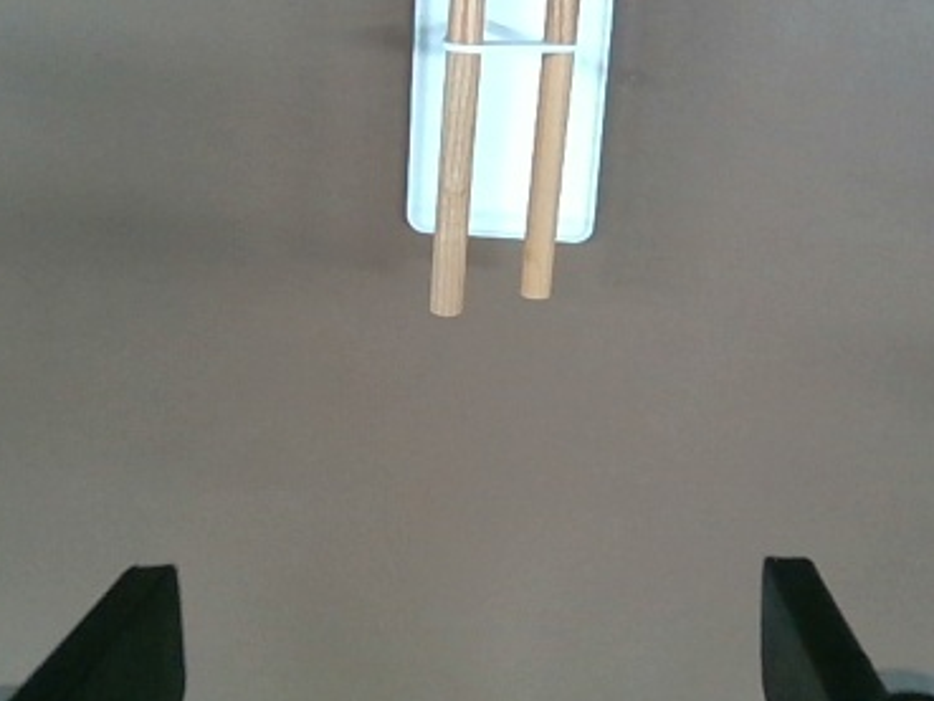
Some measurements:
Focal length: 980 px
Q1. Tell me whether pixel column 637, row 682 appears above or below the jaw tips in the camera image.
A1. Pixel column 637, row 682 appears below the jaw tips in the camera image.

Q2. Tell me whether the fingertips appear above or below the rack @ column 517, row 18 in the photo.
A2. The fingertips appear below the rack @ column 517, row 18 in the photo.

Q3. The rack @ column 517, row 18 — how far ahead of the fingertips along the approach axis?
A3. Approx. 13.3 inches.

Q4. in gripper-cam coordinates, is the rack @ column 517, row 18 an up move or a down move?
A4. Go up to aim at the rack @ column 517, row 18.

